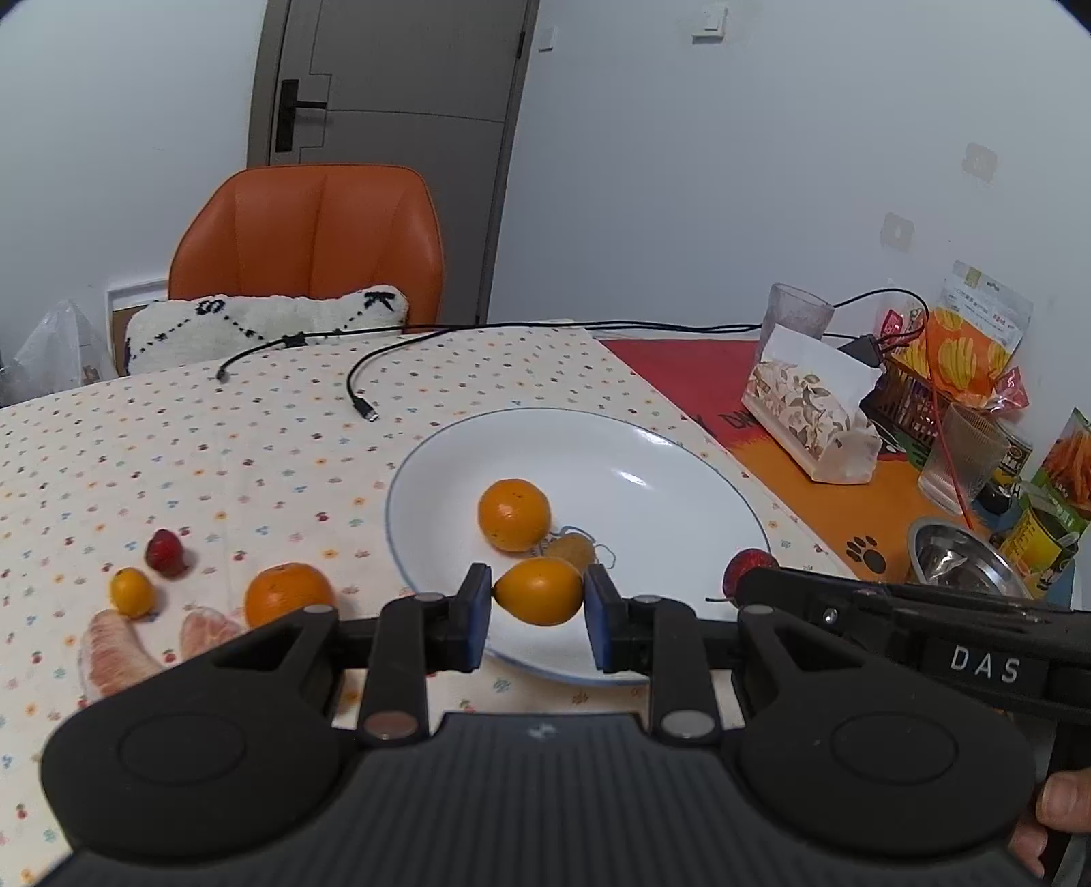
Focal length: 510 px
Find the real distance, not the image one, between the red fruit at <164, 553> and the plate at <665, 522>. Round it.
29 cm
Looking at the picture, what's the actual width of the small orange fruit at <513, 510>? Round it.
4 cm
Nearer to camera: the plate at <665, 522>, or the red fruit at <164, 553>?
the red fruit
